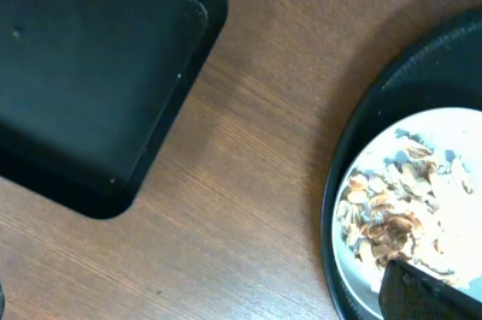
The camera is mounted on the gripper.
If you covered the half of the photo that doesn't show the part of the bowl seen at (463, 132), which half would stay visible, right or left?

right

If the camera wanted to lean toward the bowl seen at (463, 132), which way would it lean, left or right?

right

